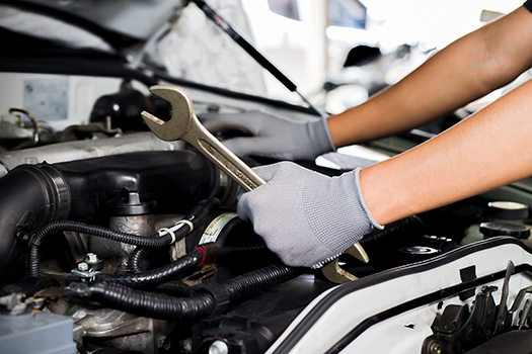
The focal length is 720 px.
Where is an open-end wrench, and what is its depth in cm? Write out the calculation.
Position in the image: (214, 150)
Edge pixels: (151, 91), (354, 277)
Apparent span = √((354 − 151)² + (277 − 91)²) = 275 px
Actual span ≈ 29.0 cm
Distance from the camera = focal length × actual span ÷ apparent span = 720 × 29.0 ÷ 275 = 75.9 cm
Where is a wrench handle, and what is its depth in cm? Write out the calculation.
Position in the image: (224, 159)
Edge pixels: (191, 131), (257, 186)
Apparent span = √((257 − 191)² + (186 − 131)²) = 86 px
Actual span ≈ 9.2 cm
Distance from the camera = focal length × actual span ÷ apparent span = 720 × 9.2 ÷ 86 = 77.0 cm
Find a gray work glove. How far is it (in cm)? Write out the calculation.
Position in the image: (306, 213)
Edge pixels: (238, 200), (382, 228)
Apparent span = √((382 − 238)² + (228 − 200)²) = 147 px
Actual span ≈ 14.9 cm
Distance from the camera = focal length × actual span ÷ apparent span = 720 × 14.9 ÷ 147 = 73.0 cm
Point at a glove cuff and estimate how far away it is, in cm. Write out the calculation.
Position in the image: (364, 201)
Edge pixels: (355, 170), (375, 228)
Apparent span = √((375 − 355)² + (228 − 170)²) = 61 px
Actual span ≈ 6.1 cm
Distance from the camera = focal length × actual span ÷ apparent span = 720 × 6.1 ÷ 61 = 72.0 cm
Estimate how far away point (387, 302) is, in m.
0.689
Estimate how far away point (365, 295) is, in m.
0.671
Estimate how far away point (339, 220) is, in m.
0.719
